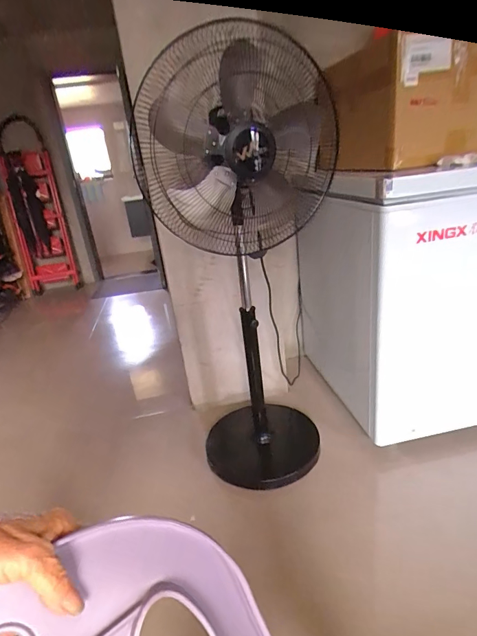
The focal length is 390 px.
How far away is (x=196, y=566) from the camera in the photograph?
1.094ft

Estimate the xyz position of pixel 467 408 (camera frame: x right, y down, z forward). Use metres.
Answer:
(0.800, 0.316, 1.357)

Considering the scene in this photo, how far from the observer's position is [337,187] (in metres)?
1.25

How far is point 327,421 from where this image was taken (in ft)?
4.99

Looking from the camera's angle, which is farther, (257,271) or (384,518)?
(257,271)

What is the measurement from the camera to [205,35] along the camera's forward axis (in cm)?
99.2

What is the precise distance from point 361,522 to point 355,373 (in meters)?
0.85

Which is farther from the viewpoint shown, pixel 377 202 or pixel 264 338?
pixel 264 338

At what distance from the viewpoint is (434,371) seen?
4.415ft

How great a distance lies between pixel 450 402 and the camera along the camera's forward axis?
4.432ft

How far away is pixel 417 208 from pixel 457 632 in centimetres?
108.0

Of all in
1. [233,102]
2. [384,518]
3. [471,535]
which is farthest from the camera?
[384,518]

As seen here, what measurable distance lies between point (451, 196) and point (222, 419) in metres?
1.18

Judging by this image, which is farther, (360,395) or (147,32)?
(360,395)

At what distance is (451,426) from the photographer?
52.87 inches

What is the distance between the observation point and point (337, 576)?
1.16 meters

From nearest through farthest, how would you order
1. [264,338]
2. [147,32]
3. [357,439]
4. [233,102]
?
[147,32] < [233,102] < [357,439] < [264,338]

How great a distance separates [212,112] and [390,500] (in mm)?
1296

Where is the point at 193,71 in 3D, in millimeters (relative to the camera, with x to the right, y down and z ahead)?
(-127, -698, 1096)

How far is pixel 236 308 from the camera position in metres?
1.58

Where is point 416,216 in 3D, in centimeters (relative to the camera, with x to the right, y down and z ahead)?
(52.5, -30.1, 114.2)

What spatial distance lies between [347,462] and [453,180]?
986mm

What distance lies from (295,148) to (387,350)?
0.73 meters
